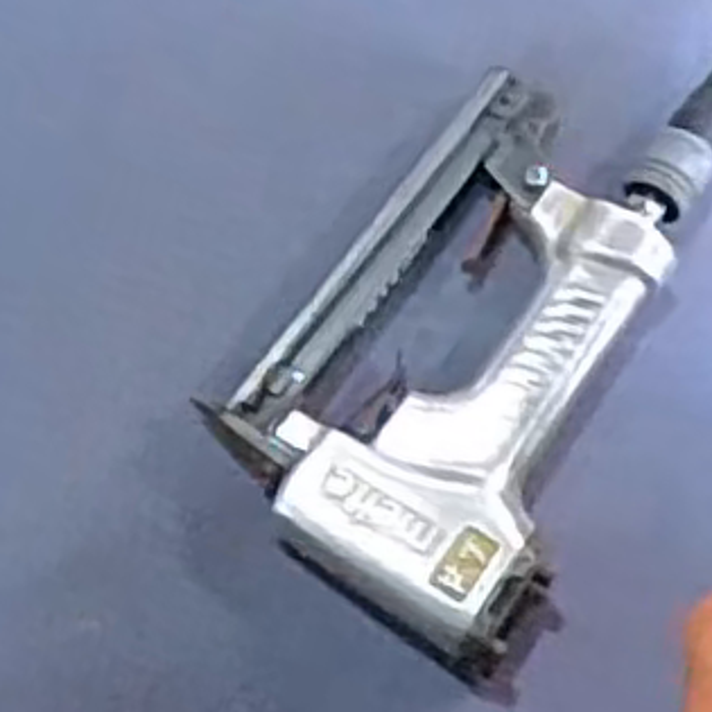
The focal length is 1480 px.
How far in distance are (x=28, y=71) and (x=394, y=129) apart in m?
0.15

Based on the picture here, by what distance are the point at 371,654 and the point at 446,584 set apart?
0.05m

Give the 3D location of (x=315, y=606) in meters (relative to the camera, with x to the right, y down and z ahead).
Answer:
(-0.014, 0.088, 0.523)

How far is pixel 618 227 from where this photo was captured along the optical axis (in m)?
0.54

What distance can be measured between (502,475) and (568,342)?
5.8 cm

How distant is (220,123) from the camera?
58.6cm

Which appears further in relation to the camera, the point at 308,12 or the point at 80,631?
the point at 308,12

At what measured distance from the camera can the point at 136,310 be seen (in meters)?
0.56

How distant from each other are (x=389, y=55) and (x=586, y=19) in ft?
0.28

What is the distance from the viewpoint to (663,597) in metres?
0.54

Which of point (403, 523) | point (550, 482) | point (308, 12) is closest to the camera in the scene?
point (403, 523)

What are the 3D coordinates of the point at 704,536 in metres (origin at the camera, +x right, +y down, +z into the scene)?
(0.130, 0.068, 0.549)

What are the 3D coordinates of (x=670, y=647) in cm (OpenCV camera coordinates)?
(11.3, 10.5, 53.0)

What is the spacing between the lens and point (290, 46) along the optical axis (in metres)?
0.60

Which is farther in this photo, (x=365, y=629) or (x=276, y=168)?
(x=276, y=168)

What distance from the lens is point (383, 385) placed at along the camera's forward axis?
1.786 feet

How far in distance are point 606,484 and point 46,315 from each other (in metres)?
0.22

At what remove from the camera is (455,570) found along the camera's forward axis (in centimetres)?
49.0

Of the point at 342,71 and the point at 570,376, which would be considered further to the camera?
the point at 342,71

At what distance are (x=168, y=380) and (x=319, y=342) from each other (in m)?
0.06

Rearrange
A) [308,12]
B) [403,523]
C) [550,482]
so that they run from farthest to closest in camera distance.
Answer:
[308,12], [550,482], [403,523]

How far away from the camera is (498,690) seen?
1.706 feet

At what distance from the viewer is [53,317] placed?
1.838 ft
